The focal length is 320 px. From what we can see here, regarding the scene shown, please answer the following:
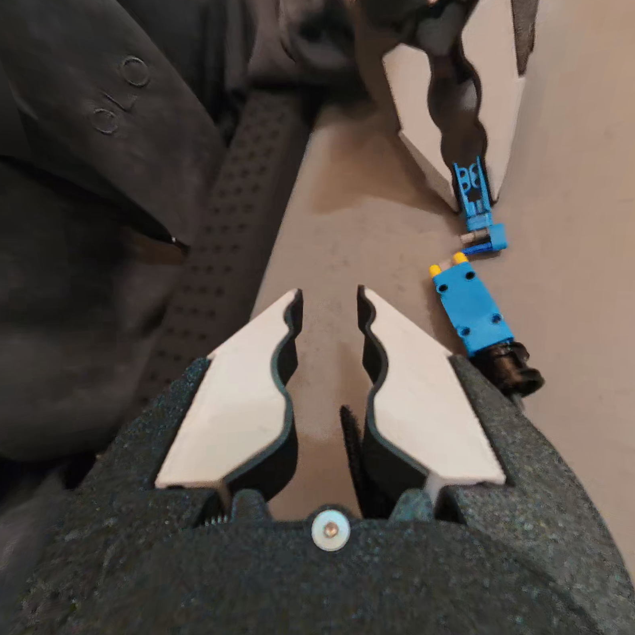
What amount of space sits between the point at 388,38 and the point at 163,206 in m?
0.265

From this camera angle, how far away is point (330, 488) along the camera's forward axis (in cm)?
19.9

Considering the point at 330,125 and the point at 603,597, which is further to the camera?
the point at 330,125

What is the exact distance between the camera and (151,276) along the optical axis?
350 millimetres

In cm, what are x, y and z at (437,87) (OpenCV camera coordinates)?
(10.1, -19.2, 26.9)

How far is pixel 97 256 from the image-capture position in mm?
317

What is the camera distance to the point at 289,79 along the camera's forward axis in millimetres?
329

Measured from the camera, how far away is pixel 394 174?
26.0cm

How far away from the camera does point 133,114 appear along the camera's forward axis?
0.316 meters

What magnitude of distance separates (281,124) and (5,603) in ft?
1.404

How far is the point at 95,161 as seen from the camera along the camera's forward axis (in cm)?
30.3

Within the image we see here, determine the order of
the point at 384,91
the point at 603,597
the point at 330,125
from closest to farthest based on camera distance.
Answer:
1. the point at 603,597
2. the point at 384,91
3. the point at 330,125

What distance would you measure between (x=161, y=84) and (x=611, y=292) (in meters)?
0.398

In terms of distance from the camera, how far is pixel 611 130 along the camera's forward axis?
0.610 ft

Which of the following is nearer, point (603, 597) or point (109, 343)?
point (603, 597)

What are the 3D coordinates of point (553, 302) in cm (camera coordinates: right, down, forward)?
(13.1, -0.8, 17.1)

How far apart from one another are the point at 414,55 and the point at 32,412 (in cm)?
37.6

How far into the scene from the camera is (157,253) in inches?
13.84

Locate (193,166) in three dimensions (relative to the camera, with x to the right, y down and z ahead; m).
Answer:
(-0.134, -0.165, 0.364)

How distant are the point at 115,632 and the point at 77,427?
319 mm

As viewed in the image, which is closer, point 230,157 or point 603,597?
point 603,597

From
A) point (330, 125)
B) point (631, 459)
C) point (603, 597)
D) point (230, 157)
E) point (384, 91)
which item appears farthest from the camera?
point (230, 157)

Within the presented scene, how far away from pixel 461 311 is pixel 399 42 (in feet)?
0.517
